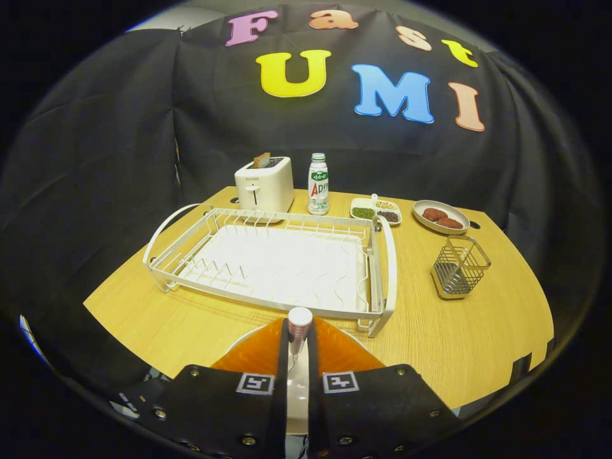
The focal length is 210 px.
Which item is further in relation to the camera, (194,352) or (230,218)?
(230,218)

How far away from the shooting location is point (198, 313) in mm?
288

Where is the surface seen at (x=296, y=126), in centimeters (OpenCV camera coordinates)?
(-3.5, -48.0, 75.2)

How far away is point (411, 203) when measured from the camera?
69.2cm

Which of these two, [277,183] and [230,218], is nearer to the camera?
[277,183]

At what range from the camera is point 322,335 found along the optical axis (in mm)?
110

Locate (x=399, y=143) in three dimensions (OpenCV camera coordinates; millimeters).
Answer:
(387, -413, 736)

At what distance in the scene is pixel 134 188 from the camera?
26.11 inches

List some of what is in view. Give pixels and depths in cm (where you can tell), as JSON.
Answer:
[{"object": "orange plate", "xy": [340, 354], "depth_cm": 8.8}, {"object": "spoon", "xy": [299, 322]}, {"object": "wooden table", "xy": [461, 337], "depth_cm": 21.7}, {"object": "white dish rack", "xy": [269, 261], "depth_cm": 41.9}, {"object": "wire basket", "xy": [459, 266]}]

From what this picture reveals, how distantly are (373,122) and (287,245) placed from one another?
67.1 centimetres

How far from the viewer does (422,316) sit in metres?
0.276

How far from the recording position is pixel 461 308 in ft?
0.905

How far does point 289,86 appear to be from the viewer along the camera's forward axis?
66.4 centimetres

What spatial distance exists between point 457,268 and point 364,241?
0.225m

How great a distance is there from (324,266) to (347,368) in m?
0.323

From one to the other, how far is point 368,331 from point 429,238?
0.366 m

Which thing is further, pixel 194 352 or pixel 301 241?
pixel 301 241

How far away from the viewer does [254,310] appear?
0.304 meters
